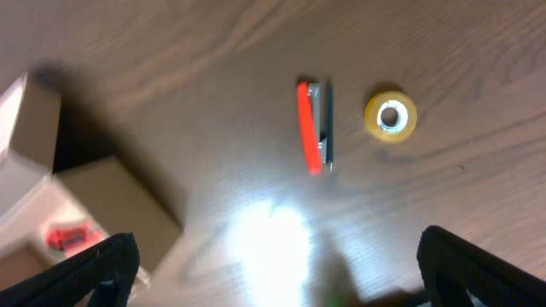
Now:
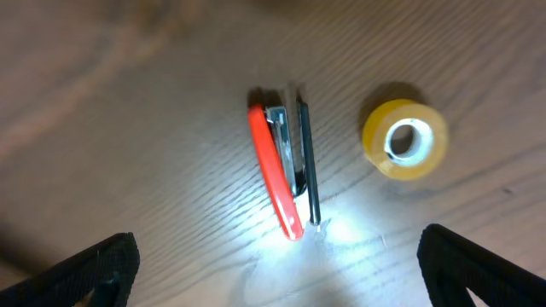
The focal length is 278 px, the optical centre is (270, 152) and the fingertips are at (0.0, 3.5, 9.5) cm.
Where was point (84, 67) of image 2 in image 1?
[210, 49]
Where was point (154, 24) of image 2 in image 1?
[255, 30]
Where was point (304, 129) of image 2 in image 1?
[328, 103]
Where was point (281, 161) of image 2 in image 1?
[313, 119]
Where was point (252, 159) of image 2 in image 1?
[294, 120]
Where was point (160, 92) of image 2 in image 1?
[247, 70]
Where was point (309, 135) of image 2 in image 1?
[331, 107]
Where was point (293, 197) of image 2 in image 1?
[316, 142]
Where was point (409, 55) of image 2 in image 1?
[397, 65]
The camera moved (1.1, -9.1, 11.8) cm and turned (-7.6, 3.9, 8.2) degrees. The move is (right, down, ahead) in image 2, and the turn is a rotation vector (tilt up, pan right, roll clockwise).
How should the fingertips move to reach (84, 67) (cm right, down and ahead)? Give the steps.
Match in image 1: (210, 49)
Lens distortion: small
Corrected for the turn = (210, 49) rotated by (7.6, -3.9, -8.2) degrees = (168, 14)
Parallax in x = 168 - 84 = 84 px
Pixels from centre = 168 - 270 = -102 px
Depth = (focal length * move right - pixels from centre * move ahead) / parallax = (278 * 1.1 - (-102) * 11.8) / 84 = (305.8 - (-1203.6)) / 84 = 1509.4 / 84 = 18.0 cm
Right of the camera: about -12.2 cm
Down from the camera: about -5.6 cm
Offset = (right, down, depth) - fingertips = (-12.2, -5.6, 18.0) - (0.0, 3.5, 9.5) = (-12.2, -9.1, 8.5) cm
Between the fingers? no
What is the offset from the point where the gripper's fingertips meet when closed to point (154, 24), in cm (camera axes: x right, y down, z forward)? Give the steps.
Match in image 1: (255, 30)
Lens distortion: small
Corrected for the turn = (255, 30) rotated by (7.6, -3.9, -8.2) degrees = (213, -13)
Parallax in x = 213 - 154 = 59 px
Pixels from centre = 213 - 270 = -57 px
Depth = (focal length * move right - pixels from centre * move ahead) / parallax = (278 * 1.1 - (-57) * 11.8) / 59 = (305.8 - (-672.6)) / 59 = 978.4 / 59 = 16.6 cm
Right of the camera = (x - centre x) * depth / focal length = (154 - 270) * 16.6 / 278 = -6.9 cm
Down from the camera = (y - centre y) * depth / focal length = (24 - 152) * 16.6 / 278 = -7.6 cm
Offset = (right, down, depth) - fingertips = (-6.9, -7.6, 16.6) - (0.0, 3.5, 9.5) = (-6.9, -11.1, 7.1) cm
Between the fingers? no
